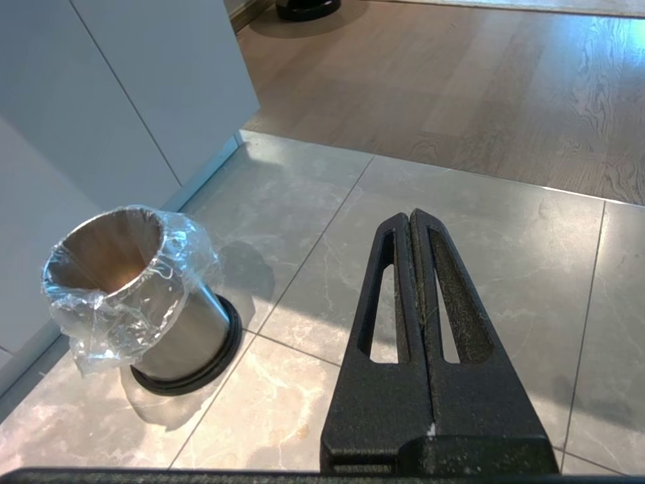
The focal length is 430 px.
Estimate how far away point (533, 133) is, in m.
1.167
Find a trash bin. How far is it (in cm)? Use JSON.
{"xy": [142, 316], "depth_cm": 62.4}
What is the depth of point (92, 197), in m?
0.838
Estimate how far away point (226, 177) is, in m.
1.188
